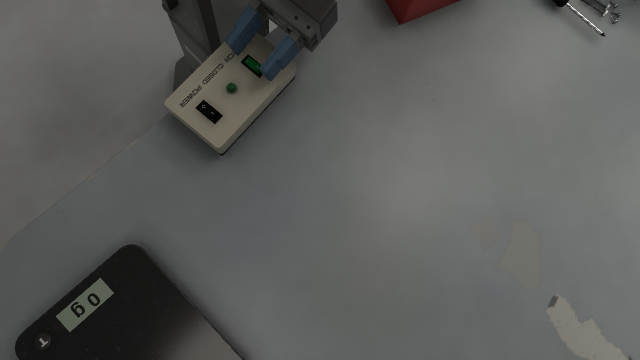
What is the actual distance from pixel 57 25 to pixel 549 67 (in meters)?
1.425

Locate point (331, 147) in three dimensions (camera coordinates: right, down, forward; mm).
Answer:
(16, -44, 557)

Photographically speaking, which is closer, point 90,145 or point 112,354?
point 112,354

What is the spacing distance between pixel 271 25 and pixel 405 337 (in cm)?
118.6

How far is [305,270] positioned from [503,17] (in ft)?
1.587

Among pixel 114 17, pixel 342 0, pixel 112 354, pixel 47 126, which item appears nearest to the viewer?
pixel 112 354

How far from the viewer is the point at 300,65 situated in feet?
1.892

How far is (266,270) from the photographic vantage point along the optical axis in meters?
0.514

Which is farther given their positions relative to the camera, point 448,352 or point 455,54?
point 455,54

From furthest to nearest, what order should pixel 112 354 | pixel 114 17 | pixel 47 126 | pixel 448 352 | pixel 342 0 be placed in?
pixel 114 17 → pixel 47 126 → pixel 342 0 → pixel 448 352 → pixel 112 354

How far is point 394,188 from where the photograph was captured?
0.554 meters

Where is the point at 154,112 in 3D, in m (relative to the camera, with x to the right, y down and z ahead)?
(-0.524, -0.214, 1.303)

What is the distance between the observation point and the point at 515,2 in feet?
2.096

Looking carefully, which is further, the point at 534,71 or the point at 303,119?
the point at 534,71

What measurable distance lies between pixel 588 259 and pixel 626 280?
5.9 centimetres

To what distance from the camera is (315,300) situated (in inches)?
20.18

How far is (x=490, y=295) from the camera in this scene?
0.538 m

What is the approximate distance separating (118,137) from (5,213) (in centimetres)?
37.6

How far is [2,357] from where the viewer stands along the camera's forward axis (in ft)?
1.516

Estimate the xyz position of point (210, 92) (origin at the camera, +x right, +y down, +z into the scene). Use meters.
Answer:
(-0.136, -0.109, 0.512)

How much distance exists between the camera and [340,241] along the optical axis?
1.743ft

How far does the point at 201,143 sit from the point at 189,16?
1.576 ft

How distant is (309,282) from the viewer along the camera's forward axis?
1.694ft
